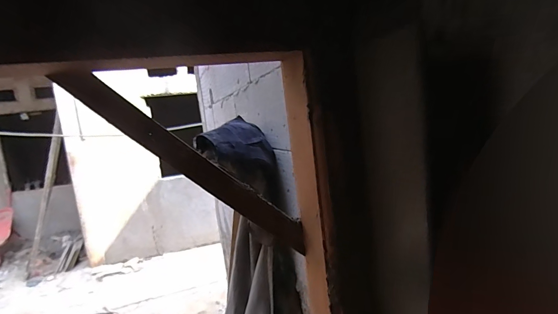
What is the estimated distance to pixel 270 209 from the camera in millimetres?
402

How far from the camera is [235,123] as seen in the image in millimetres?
889

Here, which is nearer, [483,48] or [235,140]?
[483,48]

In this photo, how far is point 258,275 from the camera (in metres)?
0.87

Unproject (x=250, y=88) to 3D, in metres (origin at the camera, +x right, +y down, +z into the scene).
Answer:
(-0.092, -0.219, 1.013)

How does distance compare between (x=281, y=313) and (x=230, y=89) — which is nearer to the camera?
(x=281, y=313)

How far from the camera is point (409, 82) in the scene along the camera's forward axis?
0.829 ft

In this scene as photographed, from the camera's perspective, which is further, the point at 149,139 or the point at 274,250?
the point at 274,250

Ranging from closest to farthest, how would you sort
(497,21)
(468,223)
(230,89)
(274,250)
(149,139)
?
(497,21) → (149,139) → (468,223) → (274,250) → (230,89)

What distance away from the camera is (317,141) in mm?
340

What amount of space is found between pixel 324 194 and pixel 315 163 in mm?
36

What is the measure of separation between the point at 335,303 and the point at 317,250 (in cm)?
6.1

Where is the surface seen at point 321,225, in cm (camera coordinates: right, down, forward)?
(4.8, 7.8, 35.6)

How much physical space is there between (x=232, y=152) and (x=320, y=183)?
1.473 ft

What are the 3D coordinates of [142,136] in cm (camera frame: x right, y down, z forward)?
(-14.7, -2.2, 34.1)

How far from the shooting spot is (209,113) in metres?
1.90

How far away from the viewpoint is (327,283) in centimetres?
36.3

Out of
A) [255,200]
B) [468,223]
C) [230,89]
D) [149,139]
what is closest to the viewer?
[149,139]

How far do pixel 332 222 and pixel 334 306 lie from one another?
0.331ft

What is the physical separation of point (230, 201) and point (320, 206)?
0.11 m

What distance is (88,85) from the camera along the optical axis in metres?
0.33

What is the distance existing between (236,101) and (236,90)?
0.04 metres

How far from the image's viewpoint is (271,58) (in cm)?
33.9
